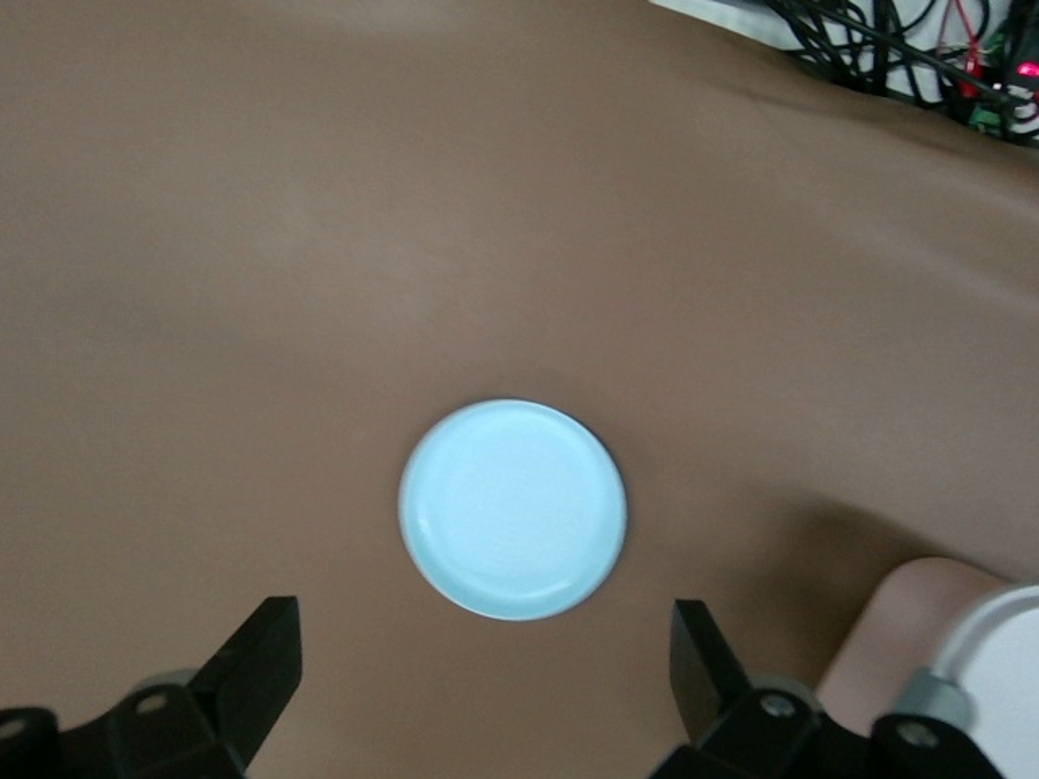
In reality, the light blue plate is 0.190 m wide.
